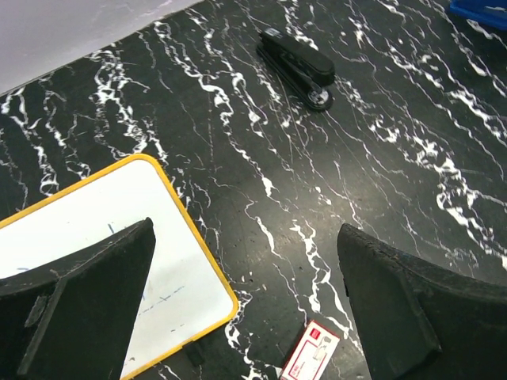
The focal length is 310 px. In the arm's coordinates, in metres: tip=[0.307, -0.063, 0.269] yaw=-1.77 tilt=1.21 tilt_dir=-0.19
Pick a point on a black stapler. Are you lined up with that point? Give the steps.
Black stapler: at (299, 67)
Spot straight below the gripper: (253, 275)
Gap right in the image ~ 0.066 m
Gap up in the image ~ 0.279 m
Image right, in the arm's axes = (cos(yaw), sin(yaw)) = (cos(-1.77), sin(-1.77)) = (-0.198, -0.980)
Image up, in the arm's axes = (-sin(yaw), cos(yaw)) = (0.980, -0.198)
Move = gap right * image right + gap up * image up = 0.066 * (-0.198, -0.980) + 0.279 * (0.980, -0.198) = (0.260, -0.120) m
New position = tip + move = (0.307, -0.063) + (0.260, -0.120) = (0.567, -0.183) m
Distance to move = sqrt(0.260**2 + (-0.120)**2) = 0.286 m
Lined up (within 0.02 m)? 0.286 >= 0.02, so no
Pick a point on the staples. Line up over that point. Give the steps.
Staples: at (310, 356)
Spot straight below the gripper: (253, 275)
Gap right in the image ~ 0.064 m
Gap up in the image ~ -0.089 m
Image right, in the arm's axes = (cos(yaw), sin(yaw)) = (cos(-1.77), sin(-1.77)) = (-0.198, -0.980)
Image up, in the arm's axes = (-sin(yaw), cos(yaw)) = (0.980, -0.198)
Move = gap right * image right + gap up * image up = 0.064 * (-0.198, -0.980) + (-0.089) * (0.980, -0.198) = (-0.100, -0.045) m
New position = tip + move = (0.307, -0.063) + (-0.100, -0.045) = (0.207, -0.108) m
Distance to move = sqrt((-0.100)**2 + (-0.045)**2) = 0.110 m
Lined up to begin with (within 0.02 m)? 0.110 >= 0.02, so no
